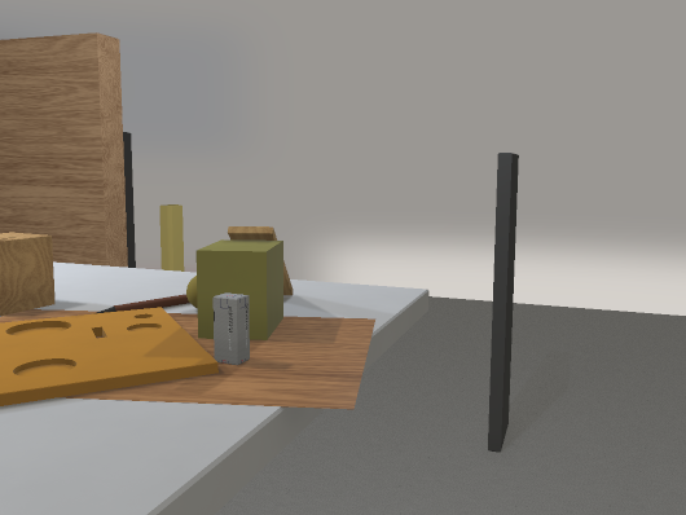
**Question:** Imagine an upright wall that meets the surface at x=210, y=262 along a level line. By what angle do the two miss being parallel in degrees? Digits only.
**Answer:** 0

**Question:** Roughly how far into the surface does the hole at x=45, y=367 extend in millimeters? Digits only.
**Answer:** 4

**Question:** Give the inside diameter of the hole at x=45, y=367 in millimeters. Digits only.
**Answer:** 41

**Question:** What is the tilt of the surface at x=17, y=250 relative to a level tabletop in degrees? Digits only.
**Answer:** 90

